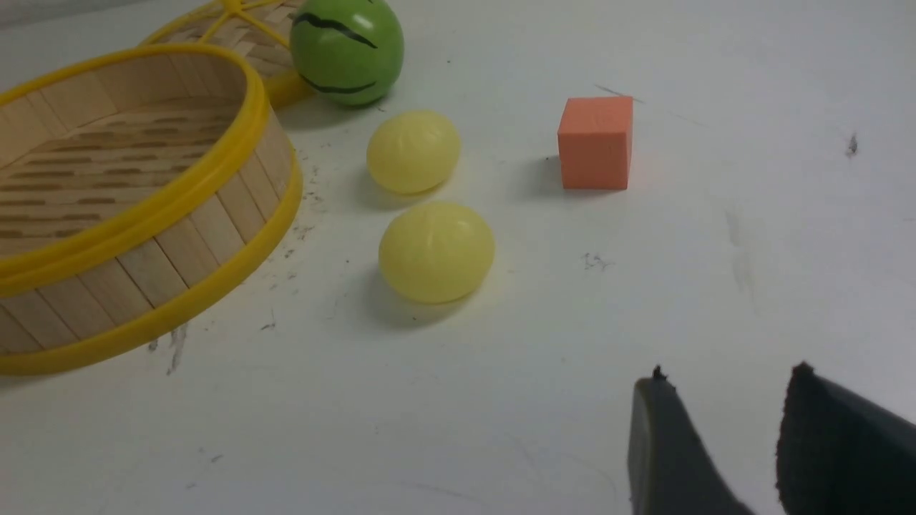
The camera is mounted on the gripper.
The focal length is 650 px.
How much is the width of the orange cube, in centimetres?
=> Probably around 3.5 centimeters.
